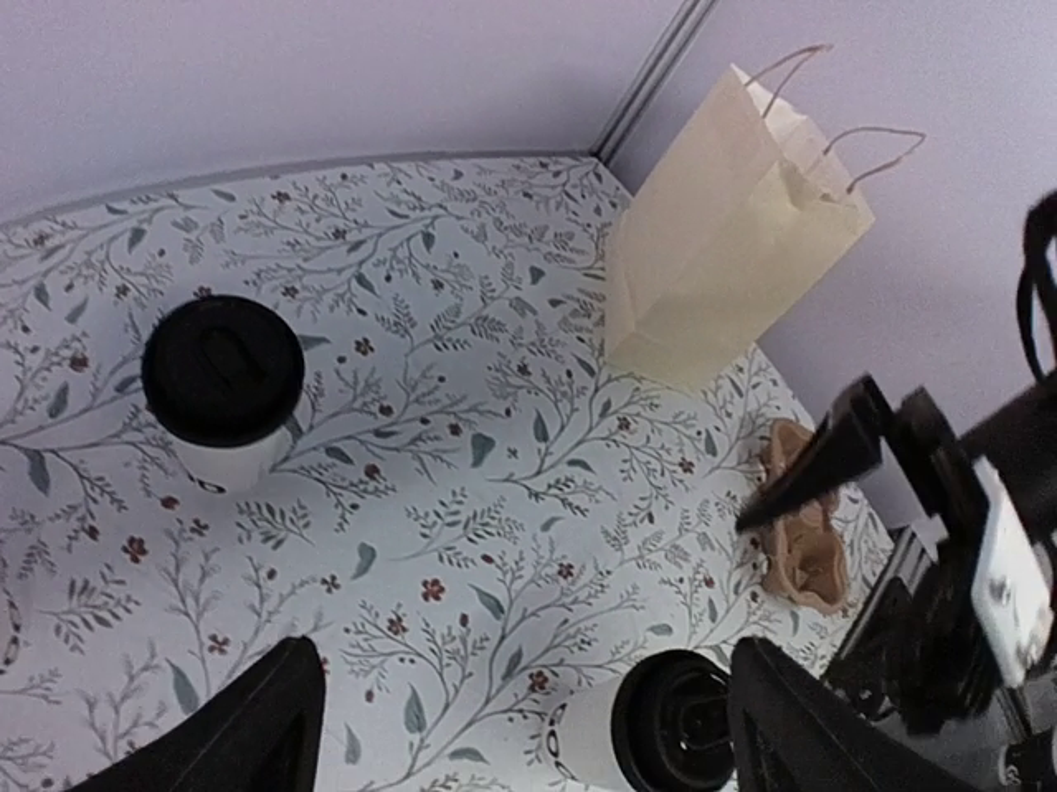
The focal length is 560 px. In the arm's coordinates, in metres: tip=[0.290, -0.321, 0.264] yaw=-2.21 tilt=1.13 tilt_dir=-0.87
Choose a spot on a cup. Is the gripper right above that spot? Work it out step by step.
Cup: at (648, 730)
Spot straight below the gripper: (331, 709)
Offset right in the picture ~ 0.132 m
Offset up in the picture ~ -0.009 m
Picture right, in the arm's axes = (cos(yaw), sin(yaw)) = (cos(-2.21), sin(-2.21)) = (-0.597, -0.803)
Picture up, in the arm's axes = (-sin(yaw), cos(yaw)) = (0.803, -0.597)
Move = offset right * picture right + offset up * picture up = 0.132 * (-0.597, -0.803) + (-0.009) * (0.803, -0.597) = (-0.086, -0.101) m
Target = tip + move = (0.290, -0.321) + (-0.086, -0.101) = (0.204, -0.422) m
Length of the move = sqrt((-0.086)**2 + (-0.101)**2) = 0.133 m
Lined up (within 0.02 m)? 0.133 >= 0.02, so no
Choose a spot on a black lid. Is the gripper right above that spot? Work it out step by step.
Black lid: at (222, 358)
Spot straight below the gripper: (331, 709)
Offset right in the picture ~ -0.097 m
Offset up in the picture ~ 0.147 m
Picture right, in the arm's axes = (cos(yaw), sin(yaw)) = (cos(-2.21), sin(-2.21)) = (-0.597, -0.803)
Picture up, in the arm's axes = (-sin(yaw), cos(yaw)) = (0.803, -0.597)
Move = offset right * picture right + offset up * picture up = -0.097 * (-0.597, -0.803) + 0.147 * (0.803, -0.597) = (0.176, -0.010) m
Target = tip + move = (0.290, -0.321) + (0.176, -0.010) = (0.466, -0.331) m
Length of the move = sqrt(0.176**2 + (-0.010)**2) = 0.176 m
Lined up (within 0.02 m)? 0.176 >= 0.02, so no
